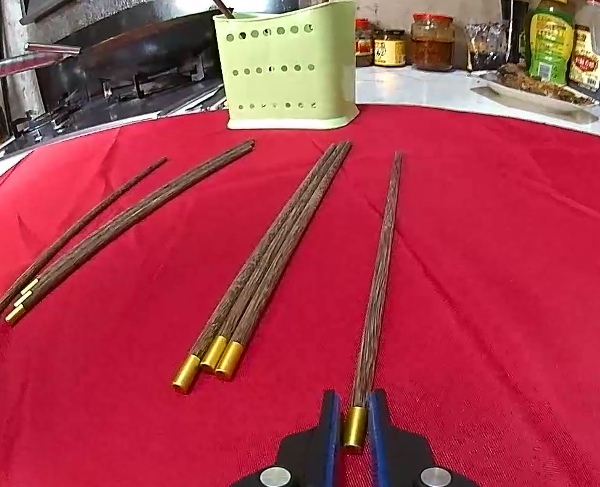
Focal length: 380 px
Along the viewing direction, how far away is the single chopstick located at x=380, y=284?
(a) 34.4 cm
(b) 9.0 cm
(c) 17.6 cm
(c) 17.6 cm

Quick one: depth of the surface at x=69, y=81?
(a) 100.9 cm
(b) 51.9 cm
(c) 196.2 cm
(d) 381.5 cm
(a) 100.9 cm

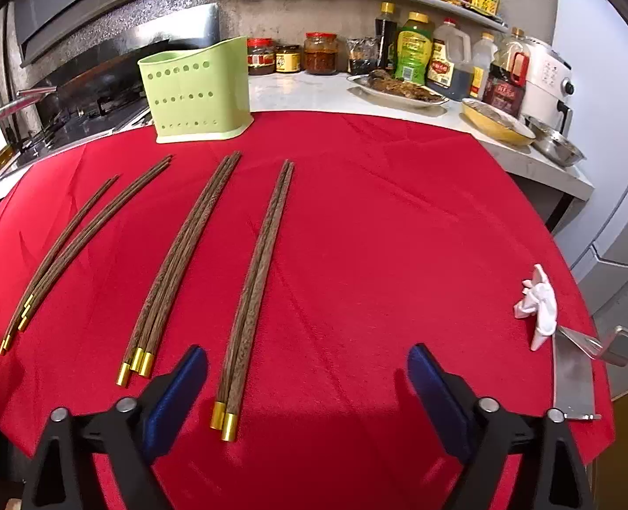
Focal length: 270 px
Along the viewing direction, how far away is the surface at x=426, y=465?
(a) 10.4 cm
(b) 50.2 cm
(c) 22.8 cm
(a) 10.4 cm

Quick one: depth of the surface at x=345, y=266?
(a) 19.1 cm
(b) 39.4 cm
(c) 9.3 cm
(a) 19.1 cm

